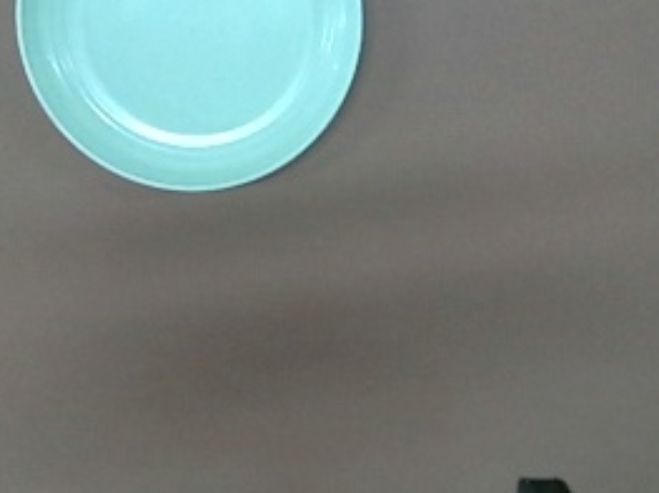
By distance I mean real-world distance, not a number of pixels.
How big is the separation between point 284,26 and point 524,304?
22.6cm

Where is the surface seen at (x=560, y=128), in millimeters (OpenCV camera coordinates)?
(137, -71, 582)

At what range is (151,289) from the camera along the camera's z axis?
60.5 centimetres

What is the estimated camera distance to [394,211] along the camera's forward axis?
594 mm

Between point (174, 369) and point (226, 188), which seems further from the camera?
point (174, 369)

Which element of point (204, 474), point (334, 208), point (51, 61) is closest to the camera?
point (51, 61)

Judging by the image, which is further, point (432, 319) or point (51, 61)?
point (432, 319)

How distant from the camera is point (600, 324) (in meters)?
0.62

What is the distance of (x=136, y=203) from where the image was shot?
590 mm

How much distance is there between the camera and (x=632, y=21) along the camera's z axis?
0.56 meters

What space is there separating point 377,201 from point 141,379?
0.612ft

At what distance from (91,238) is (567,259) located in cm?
29.2

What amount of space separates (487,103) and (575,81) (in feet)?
0.17

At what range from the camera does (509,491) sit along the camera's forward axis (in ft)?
2.12

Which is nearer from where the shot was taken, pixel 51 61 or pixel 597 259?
pixel 51 61

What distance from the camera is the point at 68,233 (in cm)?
59.4

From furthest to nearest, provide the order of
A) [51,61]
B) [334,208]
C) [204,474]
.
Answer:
[204,474] > [334,208] > [51,61]

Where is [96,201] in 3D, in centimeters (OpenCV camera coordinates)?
(-14.2, -2.8, 58.9)

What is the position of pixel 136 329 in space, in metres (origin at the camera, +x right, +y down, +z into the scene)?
(-0.121, 0.051, 0.612)

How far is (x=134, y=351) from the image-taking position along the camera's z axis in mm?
616

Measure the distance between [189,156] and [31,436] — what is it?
0.701ft

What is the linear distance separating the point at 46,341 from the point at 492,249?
0.929 feet

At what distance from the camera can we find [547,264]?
60.5cm
